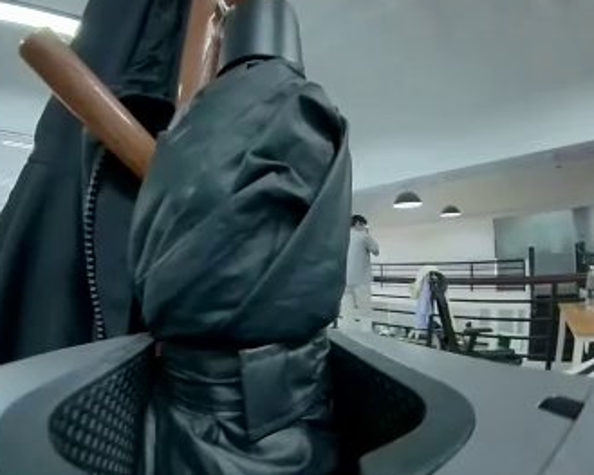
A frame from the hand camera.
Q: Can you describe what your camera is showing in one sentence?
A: A dark, furled umbrella is close up in front of a wooden coat stand and a dark garment with a zip, with a person, railings and pendant lamps in the indoor space behind.
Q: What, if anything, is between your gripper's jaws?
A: A dark, wrapped-up umbrella is between the jaws.
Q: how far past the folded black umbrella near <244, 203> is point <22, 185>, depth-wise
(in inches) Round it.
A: 2 in.
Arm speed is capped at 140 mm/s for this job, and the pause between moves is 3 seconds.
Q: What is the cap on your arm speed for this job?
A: 140 mm/s
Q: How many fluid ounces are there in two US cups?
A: 16 fluid ounces
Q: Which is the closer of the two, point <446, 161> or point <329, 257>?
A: Point <329, 257>.
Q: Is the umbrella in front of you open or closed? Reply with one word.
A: Closed
